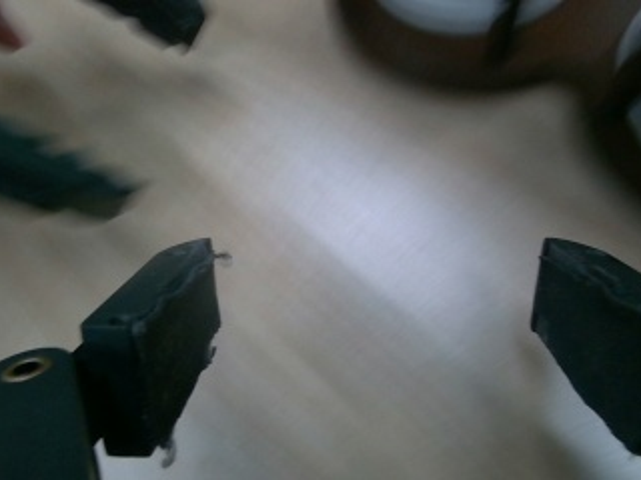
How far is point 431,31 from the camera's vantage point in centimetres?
14.2

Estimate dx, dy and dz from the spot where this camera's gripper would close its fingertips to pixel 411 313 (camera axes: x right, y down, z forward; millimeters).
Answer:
(11, 12, 7)

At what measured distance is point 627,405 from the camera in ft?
0.211

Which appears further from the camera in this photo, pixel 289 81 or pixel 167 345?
pixel 289 81

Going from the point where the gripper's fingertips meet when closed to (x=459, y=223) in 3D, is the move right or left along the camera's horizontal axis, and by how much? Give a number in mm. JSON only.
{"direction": "right", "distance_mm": 28}

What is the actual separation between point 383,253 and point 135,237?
0.082 meters

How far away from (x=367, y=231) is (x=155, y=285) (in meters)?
0.072

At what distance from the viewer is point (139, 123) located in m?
0.167

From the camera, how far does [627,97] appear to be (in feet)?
0.351

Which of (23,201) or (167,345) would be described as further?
(23,201)

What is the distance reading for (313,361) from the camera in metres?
0.118

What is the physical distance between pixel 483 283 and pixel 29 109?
0.613ft

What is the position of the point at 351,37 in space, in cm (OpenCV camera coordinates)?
(1.1, -7.1, 15.1)

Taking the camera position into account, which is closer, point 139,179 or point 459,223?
point 459,223

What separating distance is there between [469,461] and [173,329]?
7.7cm

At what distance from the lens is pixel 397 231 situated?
0.130m

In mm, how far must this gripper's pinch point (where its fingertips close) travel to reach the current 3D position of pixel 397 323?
17

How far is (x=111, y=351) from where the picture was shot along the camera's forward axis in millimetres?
63

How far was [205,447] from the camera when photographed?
4.49 inches

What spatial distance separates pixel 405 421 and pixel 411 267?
4.1 centimetres

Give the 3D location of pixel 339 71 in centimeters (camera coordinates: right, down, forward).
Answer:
(0.7, -6.2, 16.0)

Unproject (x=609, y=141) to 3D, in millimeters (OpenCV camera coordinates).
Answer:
(81, -28, 117)

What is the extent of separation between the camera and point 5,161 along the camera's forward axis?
4.25 inches

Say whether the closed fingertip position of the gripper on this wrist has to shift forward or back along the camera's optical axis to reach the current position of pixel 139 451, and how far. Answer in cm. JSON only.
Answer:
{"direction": "back", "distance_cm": 4.4}

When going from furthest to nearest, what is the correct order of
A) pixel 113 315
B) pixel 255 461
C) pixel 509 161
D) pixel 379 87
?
pixel 379 87, pixel 509 161, pixel 255 461, pixel 113 315

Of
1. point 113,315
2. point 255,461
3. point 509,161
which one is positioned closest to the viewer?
point 113,315

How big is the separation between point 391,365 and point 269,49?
128 millimetres
